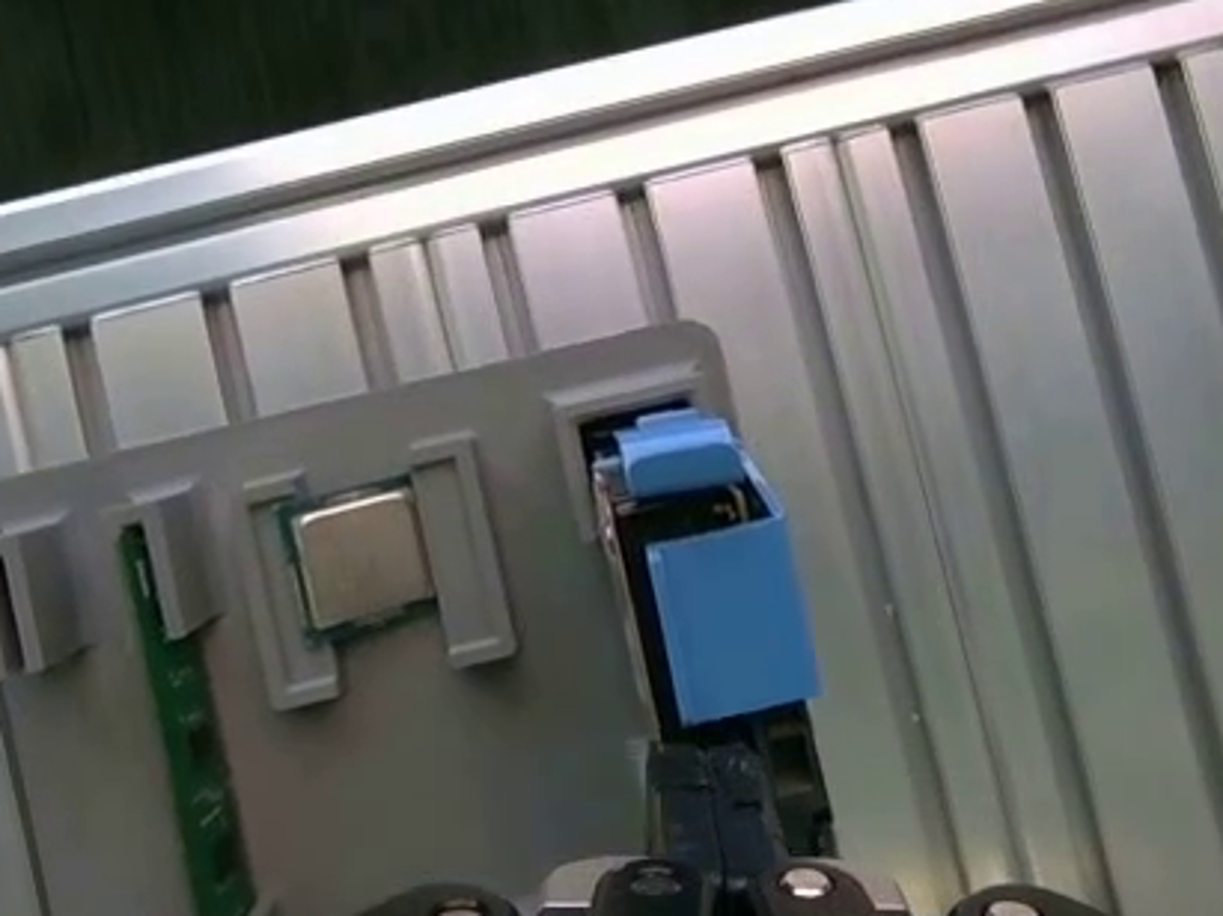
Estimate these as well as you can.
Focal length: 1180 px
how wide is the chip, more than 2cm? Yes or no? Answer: Yes.
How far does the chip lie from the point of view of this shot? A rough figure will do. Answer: Approx. 30cm.
